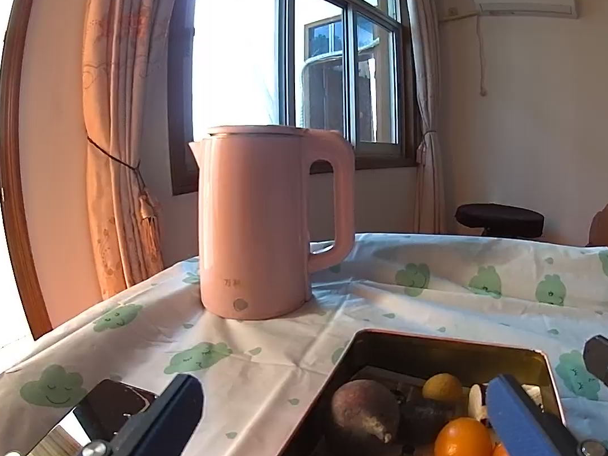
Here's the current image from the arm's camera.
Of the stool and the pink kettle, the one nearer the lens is the pink kettle.
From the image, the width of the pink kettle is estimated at 0.177 m.
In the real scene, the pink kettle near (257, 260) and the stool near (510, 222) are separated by 1.910 m, point to point.
